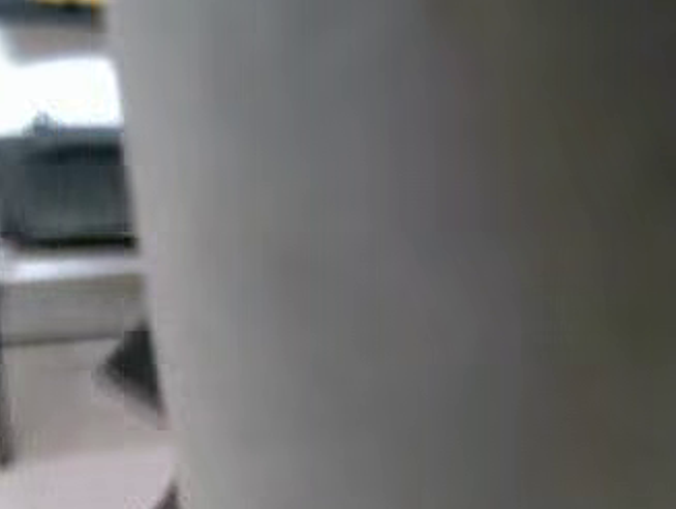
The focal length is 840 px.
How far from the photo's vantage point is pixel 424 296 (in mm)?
48

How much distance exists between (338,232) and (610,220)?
15mm

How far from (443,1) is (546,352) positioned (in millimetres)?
20

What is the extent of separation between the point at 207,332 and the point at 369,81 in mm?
20

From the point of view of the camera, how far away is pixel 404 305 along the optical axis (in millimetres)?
49

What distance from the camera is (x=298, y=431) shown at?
0.053 metres

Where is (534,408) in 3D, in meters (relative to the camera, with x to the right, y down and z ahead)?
(0.012, 0.009, 0.049)

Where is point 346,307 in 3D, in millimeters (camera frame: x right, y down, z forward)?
(0, 3, 50)

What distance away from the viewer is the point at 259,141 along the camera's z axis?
49 mm

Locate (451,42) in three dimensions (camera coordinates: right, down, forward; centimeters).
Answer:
(0.6, -1.1, 4.5)

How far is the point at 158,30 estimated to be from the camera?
52 mm

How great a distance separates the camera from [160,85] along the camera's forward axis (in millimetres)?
53

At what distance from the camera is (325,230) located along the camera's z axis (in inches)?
1.93

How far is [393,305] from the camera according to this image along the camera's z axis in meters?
0.049

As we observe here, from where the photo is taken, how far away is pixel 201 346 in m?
0.057
